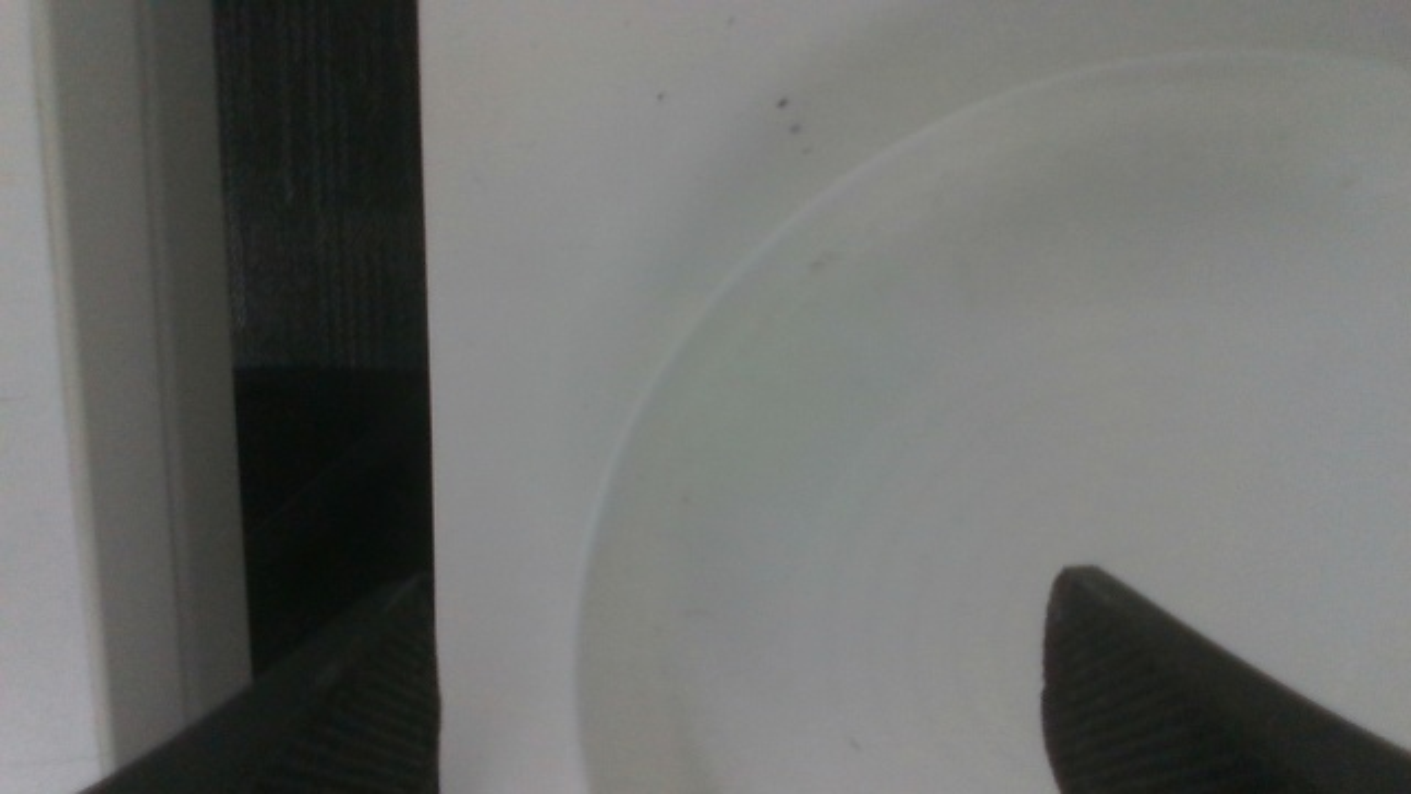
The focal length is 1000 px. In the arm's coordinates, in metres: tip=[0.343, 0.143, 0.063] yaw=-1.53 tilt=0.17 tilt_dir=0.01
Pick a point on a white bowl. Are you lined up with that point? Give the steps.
White bowl: at (1037, 376)
Spot straight below the gripper: (734, 509)
Offset right in the image ~ 0.049 m
Offset up in the image ~ 0.021 m
Image right, in the arm's axes = (cos(yaw), sin(yaw)) = (cos(-1.53), sin(-1.53)) = (0.041, -0.999)
Image up, in the arm's axes = (-sin(yaw), cos(yaw)) = (0.999, 0.041)
Move = offset right * image right + offset up * image up = 0.049 * (0.041, -0.999) + 0.021 * (0.999, 0.041) = (0.023, -0.048) m
New position = tip + move = (0.343, 0.143) + (0.023, -0.048) = (0.366, 0.095) m
Distance to move = sqrt(0.023**2 + (-0.048)**2) = 0.053 m
Lined up (within 0.02 m)? 0.053 >= 0.02, so no
